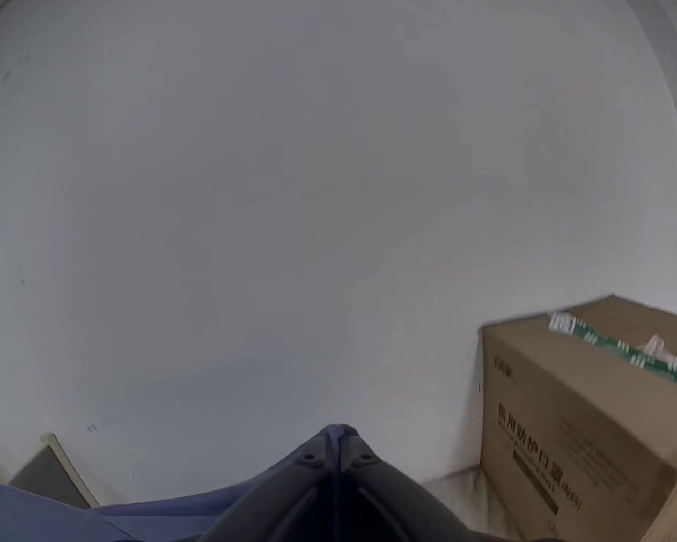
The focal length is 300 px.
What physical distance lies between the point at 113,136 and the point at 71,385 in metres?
0.76

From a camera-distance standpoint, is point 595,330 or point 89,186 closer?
point 595,330

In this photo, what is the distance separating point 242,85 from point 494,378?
37.55 inches

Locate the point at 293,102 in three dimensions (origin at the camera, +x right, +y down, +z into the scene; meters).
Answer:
(-0.102, -0.394, 0.640)

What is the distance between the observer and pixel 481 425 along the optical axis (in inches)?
30.25

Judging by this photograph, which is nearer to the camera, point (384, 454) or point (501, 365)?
point (501, 365)

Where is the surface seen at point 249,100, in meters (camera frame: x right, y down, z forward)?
(-0.204, -0.406, 0.634)

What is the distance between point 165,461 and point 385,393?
0.72 m

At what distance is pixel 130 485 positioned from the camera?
716 millimetres

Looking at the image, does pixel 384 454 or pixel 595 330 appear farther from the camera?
pixel 384 454

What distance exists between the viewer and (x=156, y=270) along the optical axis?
66.4 centimetres

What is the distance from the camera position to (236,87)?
0.63 metres

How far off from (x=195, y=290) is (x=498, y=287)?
0.75 meters

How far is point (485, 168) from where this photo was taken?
675 mm

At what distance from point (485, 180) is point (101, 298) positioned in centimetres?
103.5

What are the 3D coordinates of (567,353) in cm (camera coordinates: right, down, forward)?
(47.5, 15.2, 49.7)

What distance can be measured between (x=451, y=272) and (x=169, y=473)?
1.03m

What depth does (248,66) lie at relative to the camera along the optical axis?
0.62m

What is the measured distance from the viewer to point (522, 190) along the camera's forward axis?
0.68 meters

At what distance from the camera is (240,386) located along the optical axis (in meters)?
0.71

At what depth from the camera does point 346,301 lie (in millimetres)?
701
